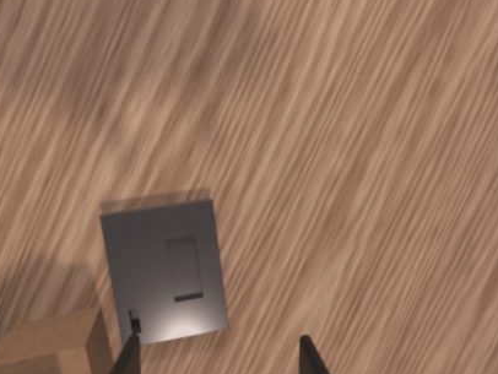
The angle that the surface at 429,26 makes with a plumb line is 90°.
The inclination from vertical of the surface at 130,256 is 90°.
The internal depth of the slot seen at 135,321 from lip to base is 0.9 cm.
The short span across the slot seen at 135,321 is 0.5 cm.
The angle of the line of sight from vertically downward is 15°.
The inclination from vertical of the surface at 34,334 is 0°.
